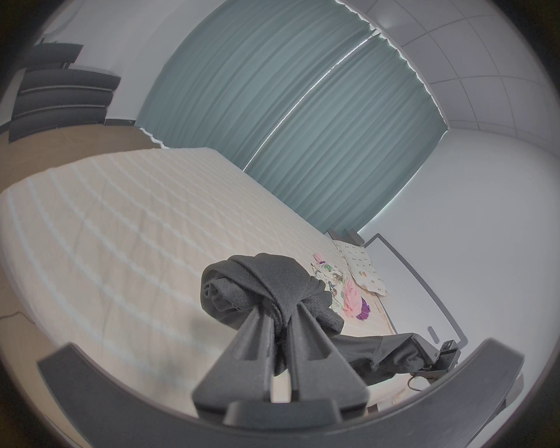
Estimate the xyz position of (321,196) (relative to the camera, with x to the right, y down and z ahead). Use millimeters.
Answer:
(514, -337, 1813)

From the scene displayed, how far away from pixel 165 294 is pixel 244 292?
0.28m

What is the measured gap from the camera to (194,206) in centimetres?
50.6

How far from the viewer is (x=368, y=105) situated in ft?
4.20

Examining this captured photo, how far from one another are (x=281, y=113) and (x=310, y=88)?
41.3 cm

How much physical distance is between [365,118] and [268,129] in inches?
43.75

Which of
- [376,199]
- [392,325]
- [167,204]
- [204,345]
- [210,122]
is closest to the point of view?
[204,345]

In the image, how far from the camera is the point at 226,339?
26.0cm

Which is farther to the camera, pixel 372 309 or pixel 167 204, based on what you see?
pixel 372 309

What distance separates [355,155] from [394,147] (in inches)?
22.82

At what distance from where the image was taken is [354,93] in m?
1.23

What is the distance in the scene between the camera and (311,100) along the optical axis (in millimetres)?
1301

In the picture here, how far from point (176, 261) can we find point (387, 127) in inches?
88.61

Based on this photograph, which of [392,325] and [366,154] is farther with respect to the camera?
[366,154]

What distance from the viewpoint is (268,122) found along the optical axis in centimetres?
141.1

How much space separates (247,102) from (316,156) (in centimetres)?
95.8

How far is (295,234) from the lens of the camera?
3.365 ft

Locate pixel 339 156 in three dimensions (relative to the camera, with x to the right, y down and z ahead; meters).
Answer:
(0.681, -0.774, 1.579)

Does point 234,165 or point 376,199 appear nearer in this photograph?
point 234,165

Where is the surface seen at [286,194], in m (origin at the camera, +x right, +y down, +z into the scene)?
(0.084, -0.353, 1.798)

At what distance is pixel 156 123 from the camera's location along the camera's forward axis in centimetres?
136.5

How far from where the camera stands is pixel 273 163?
1.63 meters

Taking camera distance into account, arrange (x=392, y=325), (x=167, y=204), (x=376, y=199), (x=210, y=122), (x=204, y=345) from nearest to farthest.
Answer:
(x=204, y=345), (x=167, y=204), (x=392, y=325), (x=210, y=122), (x=376, y=199)
